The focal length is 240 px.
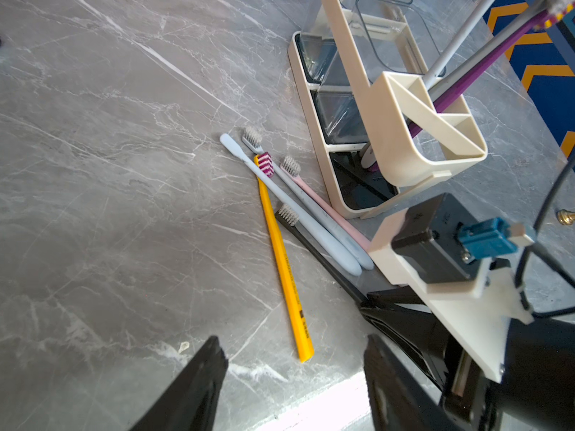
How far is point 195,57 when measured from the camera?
264mm

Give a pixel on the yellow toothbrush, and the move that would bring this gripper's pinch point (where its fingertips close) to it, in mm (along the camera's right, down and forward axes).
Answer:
[282,261], offset (-8, -10, 124)

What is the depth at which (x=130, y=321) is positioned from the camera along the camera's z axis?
0.593 ft

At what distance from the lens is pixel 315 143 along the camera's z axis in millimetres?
273

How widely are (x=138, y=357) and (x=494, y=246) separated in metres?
0.226

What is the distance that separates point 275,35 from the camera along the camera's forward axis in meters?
0.311

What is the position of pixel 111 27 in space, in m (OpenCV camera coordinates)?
(-0.176, -0.176, 0.245)

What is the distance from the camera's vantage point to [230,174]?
23.6 centimetres

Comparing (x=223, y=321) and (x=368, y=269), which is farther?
(x=368, y=269)

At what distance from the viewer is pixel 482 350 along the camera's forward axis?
129 millimetres

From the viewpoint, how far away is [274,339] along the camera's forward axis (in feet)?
0.673

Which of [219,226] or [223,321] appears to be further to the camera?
[219,226]

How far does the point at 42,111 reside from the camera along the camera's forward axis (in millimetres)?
204

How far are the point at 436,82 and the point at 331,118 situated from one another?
105 millimetres

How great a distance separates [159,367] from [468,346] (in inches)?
7.84

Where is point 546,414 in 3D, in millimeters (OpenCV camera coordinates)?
(130, 93, 119)

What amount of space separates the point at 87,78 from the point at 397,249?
28.9cm

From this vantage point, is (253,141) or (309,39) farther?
(309,39)
